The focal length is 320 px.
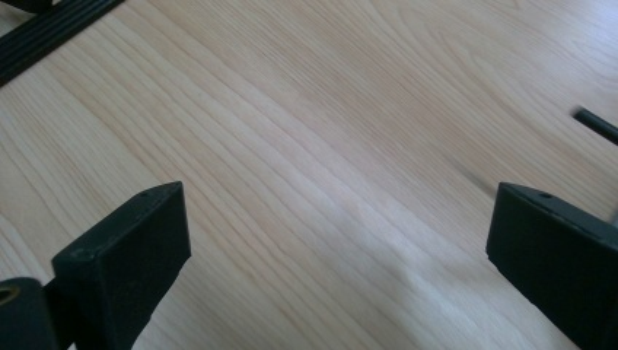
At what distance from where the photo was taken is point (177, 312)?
143 mm

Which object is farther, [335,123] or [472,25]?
[472,25]

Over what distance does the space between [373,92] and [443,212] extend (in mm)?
75

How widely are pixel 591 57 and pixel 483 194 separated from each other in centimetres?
11.4

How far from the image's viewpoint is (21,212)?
0.530 ft

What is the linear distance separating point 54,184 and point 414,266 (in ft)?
0.618

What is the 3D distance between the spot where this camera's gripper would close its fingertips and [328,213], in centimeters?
4.6

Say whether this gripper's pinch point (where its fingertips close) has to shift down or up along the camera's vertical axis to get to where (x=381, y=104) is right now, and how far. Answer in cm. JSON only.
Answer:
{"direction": "up", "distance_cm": 4.6}

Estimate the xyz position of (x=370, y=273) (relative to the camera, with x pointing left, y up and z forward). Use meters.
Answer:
(-0.029, -0.046, 0.147)

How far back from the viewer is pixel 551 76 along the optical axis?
7.11 inches

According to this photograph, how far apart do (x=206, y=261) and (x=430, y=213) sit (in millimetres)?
111

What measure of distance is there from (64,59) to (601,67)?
1.047 ft

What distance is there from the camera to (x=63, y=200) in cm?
16.3

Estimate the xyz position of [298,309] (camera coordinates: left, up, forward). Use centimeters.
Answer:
(0.5, -6.1, 14.2)

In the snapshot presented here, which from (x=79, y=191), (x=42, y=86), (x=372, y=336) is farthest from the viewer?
(x=42, y=86)

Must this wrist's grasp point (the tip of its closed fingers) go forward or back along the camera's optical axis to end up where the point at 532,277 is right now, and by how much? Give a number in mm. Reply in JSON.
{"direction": "back", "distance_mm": 37}

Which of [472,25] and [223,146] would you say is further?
[472,25]

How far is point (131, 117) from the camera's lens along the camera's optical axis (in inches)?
7.03

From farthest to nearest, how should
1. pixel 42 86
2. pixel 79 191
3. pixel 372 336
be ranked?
pixel 42 86
pixel 79 191
pixel 372 336

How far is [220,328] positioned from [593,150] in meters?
0.206

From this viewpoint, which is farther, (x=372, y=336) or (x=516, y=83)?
(x=516, y=83)

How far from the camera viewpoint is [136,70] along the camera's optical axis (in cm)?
18.9

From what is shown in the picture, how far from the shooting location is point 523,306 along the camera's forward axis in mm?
140

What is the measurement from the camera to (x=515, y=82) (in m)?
0.180

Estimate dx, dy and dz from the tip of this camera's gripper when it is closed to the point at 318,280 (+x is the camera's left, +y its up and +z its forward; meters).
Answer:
(0.004, -0.042, 0.034)

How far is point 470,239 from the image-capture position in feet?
0.494

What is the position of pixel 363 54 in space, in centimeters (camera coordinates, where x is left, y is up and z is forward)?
(-3.3, 7.2, 18.9)
